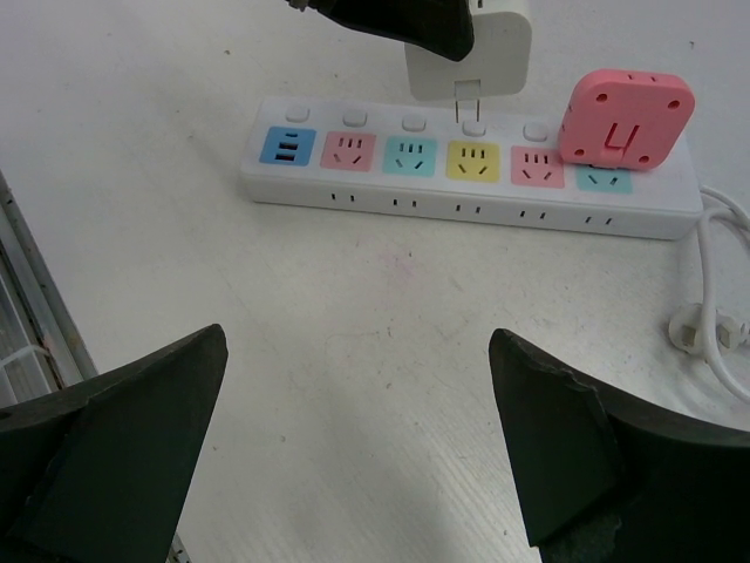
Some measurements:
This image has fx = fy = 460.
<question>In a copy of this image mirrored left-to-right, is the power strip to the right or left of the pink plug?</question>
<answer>right</answer>
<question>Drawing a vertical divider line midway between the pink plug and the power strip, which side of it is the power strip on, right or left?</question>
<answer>left</answer>
